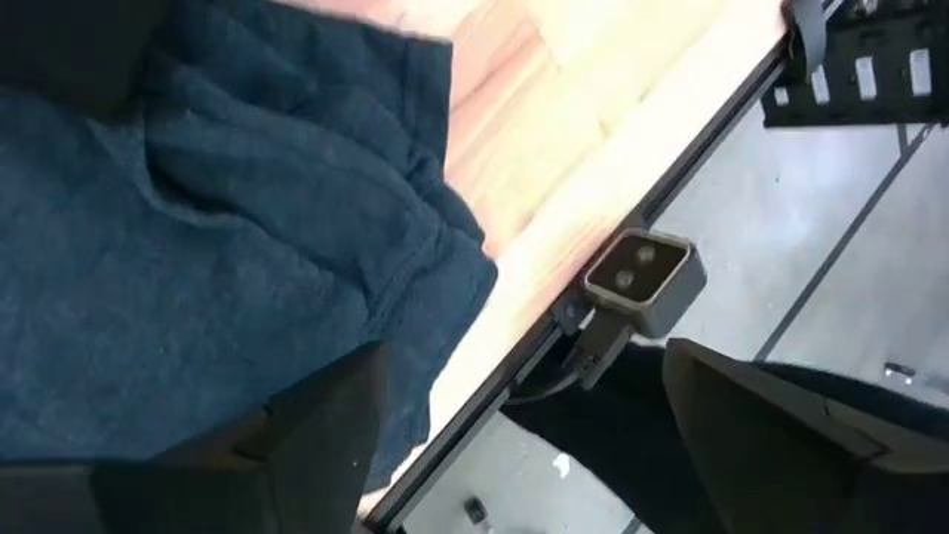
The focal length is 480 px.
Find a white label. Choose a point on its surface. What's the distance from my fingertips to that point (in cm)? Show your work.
Where the fingertips would meet: pixel (522, 355), depth ≈ 11.0 cm
White label: pixel (921, 74), depth ≈ 47.5 cm
Forward = object depth − fingertip depth = 47.5 − 11.0 = 36.5 cm
Right of the fingertips ≈ 43.2 cm
Down from the fingertips ≈ -21.5 cm
Straight-line distance = √(forward² + right² + down²) = √(36.5² + 43.2² + (-21.5)²) = 60.5 cm
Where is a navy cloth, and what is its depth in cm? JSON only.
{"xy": [242, 236], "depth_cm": 13.8}
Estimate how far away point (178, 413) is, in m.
0.13
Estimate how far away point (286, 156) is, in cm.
13.4
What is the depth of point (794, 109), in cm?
59.1
